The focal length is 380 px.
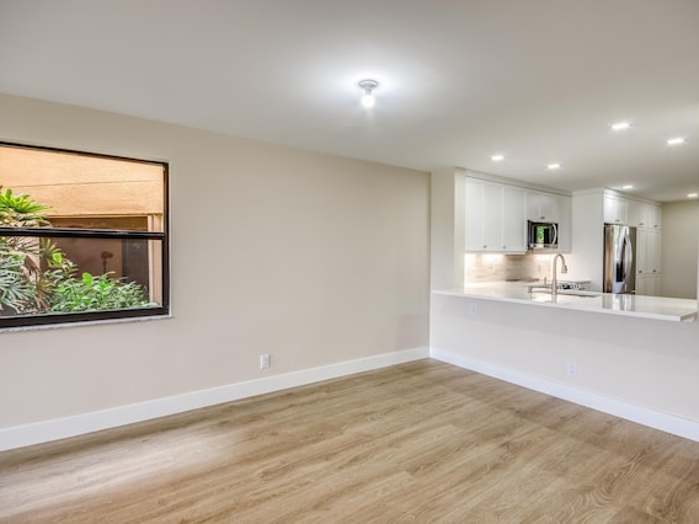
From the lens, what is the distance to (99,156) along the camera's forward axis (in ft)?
10.1

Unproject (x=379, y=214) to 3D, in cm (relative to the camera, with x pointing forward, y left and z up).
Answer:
(452, -36, 56)

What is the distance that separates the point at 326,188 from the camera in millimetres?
4117

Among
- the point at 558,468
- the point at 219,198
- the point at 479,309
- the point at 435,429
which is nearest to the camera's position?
the point at 558,468

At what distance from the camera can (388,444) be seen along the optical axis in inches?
107

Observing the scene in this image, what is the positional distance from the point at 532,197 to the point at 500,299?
2525mm

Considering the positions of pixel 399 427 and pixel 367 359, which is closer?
pixel 399 427

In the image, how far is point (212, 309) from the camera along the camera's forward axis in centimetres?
348

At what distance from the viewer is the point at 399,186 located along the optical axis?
15.3ft

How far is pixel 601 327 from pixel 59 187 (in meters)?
4.55

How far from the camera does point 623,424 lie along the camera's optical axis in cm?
298

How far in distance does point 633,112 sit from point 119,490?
4221 mm

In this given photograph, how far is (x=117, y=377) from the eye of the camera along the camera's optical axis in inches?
121

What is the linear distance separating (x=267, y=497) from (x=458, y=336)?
121 inches

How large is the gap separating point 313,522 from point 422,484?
2.26 ft

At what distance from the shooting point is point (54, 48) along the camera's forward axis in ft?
6.96

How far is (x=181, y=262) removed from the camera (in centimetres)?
333

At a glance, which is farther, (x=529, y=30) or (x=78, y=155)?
(x=78, y=155)

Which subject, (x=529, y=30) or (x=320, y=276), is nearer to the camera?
(x=529, y=30)

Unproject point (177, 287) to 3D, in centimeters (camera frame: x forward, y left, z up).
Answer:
(332, 146, -21)

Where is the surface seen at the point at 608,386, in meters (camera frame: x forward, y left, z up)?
(3.24, -2.27, -1.09)

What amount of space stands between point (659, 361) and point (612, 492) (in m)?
1.33

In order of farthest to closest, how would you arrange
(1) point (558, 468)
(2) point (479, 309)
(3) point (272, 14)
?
(2) point (479, 309) → (1) point (558, 468) → (3) point (272, 14)
